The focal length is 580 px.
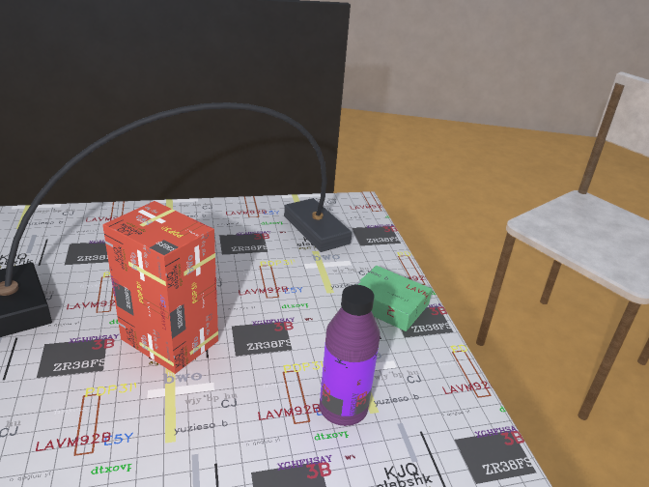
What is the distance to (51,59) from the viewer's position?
3.591ft

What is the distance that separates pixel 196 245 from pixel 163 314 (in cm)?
8.0

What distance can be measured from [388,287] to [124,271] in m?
0.327

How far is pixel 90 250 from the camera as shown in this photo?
82.6 centimetres

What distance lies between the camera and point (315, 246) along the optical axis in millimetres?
869

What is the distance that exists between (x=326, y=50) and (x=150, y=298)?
765 millimetres

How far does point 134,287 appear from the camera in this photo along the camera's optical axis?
0.613 m

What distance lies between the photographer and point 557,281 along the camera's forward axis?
2.229m

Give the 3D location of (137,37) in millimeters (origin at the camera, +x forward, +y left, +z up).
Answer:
(1104, 350, 387)

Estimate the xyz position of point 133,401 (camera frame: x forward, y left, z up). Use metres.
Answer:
(0.607, 0.197, -0.163)

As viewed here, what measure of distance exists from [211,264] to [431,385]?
28.0cm

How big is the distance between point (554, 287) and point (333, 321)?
1866 mm

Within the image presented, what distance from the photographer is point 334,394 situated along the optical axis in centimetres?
57.7

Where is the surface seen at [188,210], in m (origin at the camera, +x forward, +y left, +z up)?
(0.938, 0.217, 0.053)

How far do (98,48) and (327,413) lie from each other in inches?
33.53

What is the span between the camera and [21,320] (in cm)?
67.3

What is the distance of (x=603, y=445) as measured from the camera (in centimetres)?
157.7

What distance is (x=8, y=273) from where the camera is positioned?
0.694 meters
